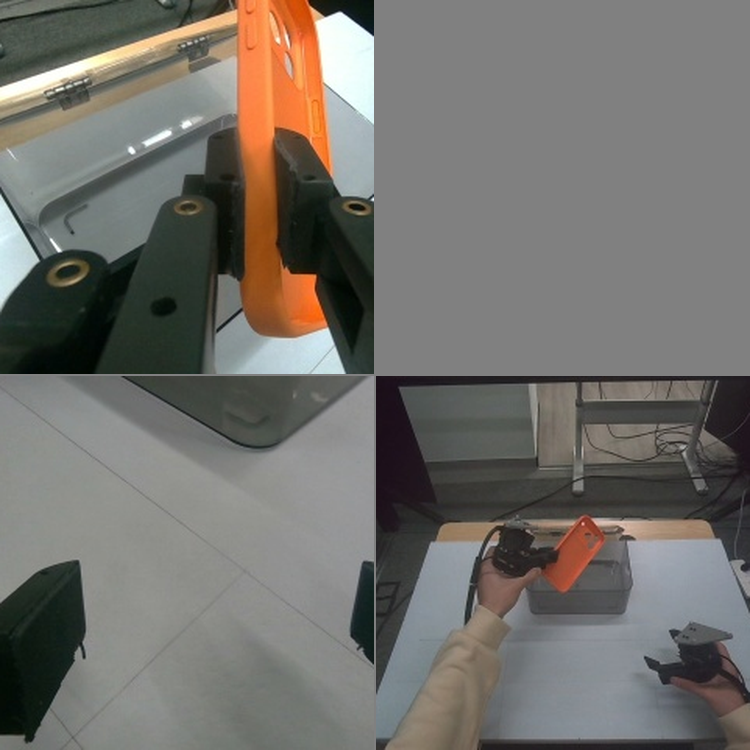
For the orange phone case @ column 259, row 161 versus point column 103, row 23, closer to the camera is the orange phone case @ column 259, row 161.
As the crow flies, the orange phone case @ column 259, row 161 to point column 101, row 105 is 28.5 cm.
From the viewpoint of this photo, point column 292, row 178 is 8.7 cm away.
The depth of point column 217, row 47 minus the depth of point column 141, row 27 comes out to -124.6 cm.
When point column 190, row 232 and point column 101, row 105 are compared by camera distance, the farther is point column 101, row 105.
